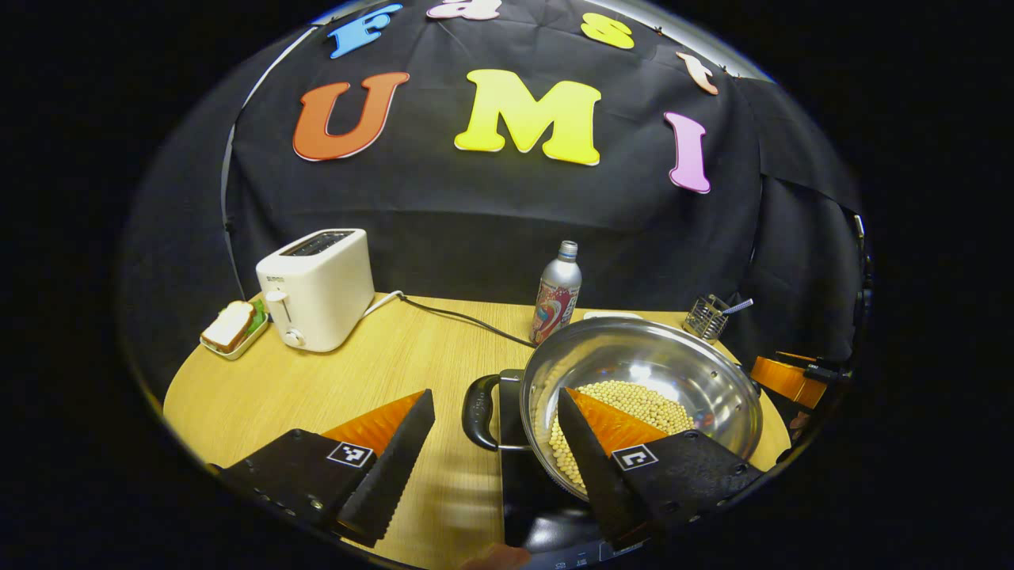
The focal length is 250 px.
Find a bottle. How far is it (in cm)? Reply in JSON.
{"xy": [561, 275], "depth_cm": 34.2}
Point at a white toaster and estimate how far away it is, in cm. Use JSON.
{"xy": [314, 275], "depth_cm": 25.8}
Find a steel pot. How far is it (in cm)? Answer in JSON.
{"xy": [604, 349], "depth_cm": 26.1}
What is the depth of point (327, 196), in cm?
46.3
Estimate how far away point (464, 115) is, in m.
0.442
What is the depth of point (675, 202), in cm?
56.0
